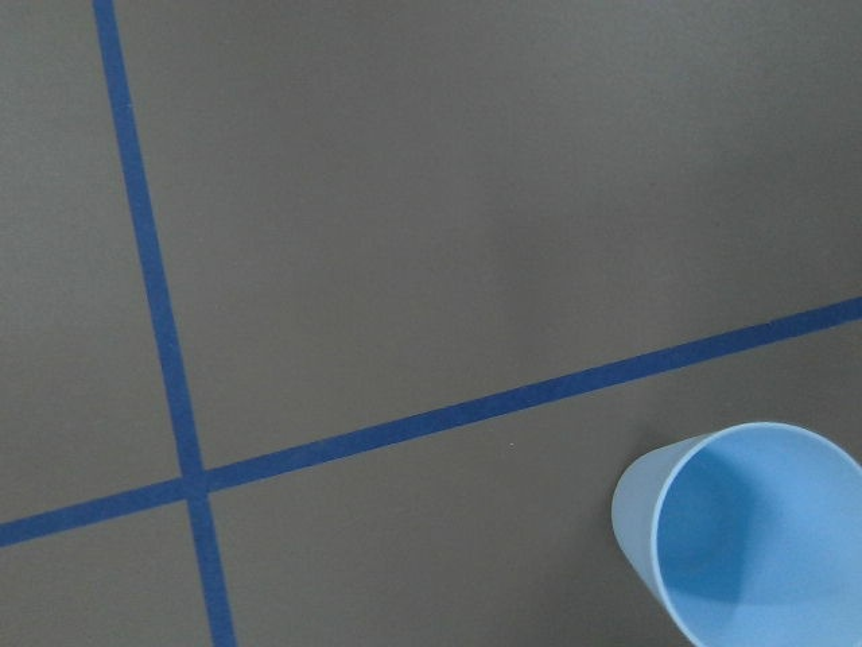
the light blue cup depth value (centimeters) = 26.4
